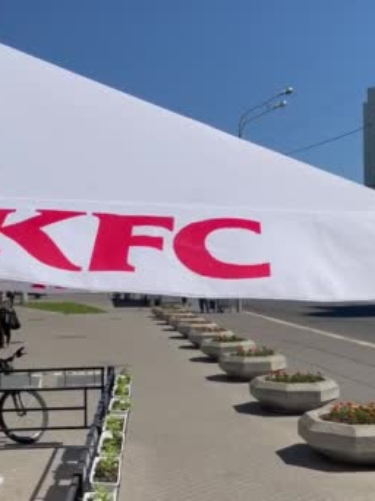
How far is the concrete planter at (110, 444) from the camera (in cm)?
661.9
